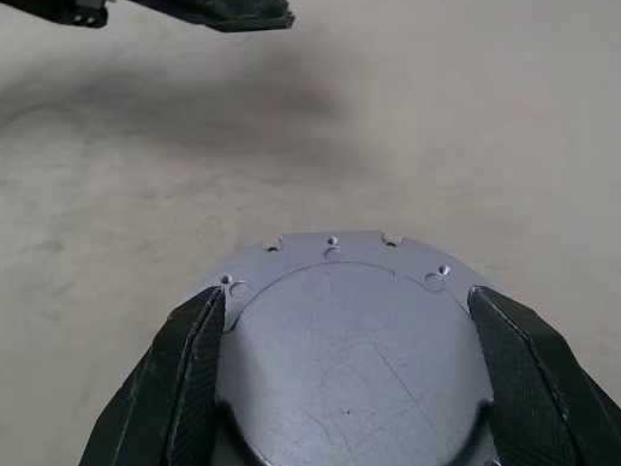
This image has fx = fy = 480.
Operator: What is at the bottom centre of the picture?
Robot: It is a smooth, rounded grey plate with small holes and notches around its rim.
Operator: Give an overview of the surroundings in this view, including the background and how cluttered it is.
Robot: The background is a plain, pale greyish-beige surface that is mostly empty, with a soft shadow across its upper left. Part of a black, mechanical-looking object enters the view at the top left, and dark ridged gripper parts show at the lower left and right.
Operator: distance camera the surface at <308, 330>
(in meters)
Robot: 0.100 metres
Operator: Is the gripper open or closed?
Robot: It is open.
